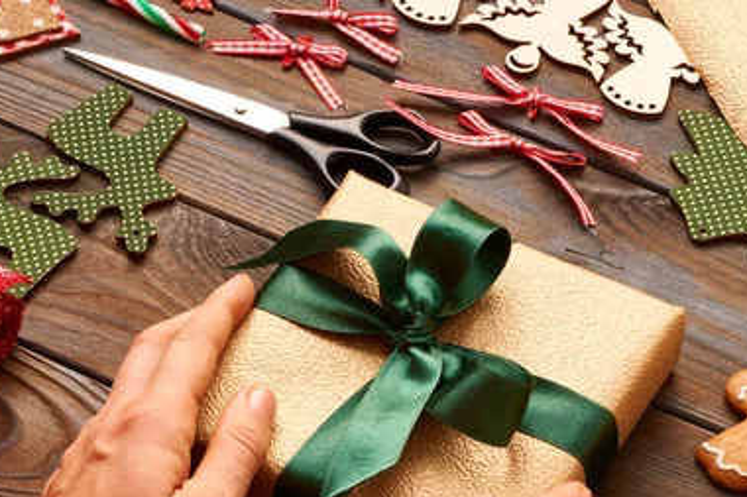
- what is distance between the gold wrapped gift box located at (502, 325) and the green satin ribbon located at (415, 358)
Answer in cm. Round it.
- About 5 cm, straight-line.
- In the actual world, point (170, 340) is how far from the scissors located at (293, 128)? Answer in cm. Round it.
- 17 cm or so.
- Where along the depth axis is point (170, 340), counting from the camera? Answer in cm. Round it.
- Estimated at 102 cm.
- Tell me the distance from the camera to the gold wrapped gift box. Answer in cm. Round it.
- Approximately 102 cm.
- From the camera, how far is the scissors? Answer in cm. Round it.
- Maybe 113 cm.
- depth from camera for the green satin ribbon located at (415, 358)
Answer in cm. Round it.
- Maybe 100 cm.
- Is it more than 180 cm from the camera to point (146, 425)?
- no
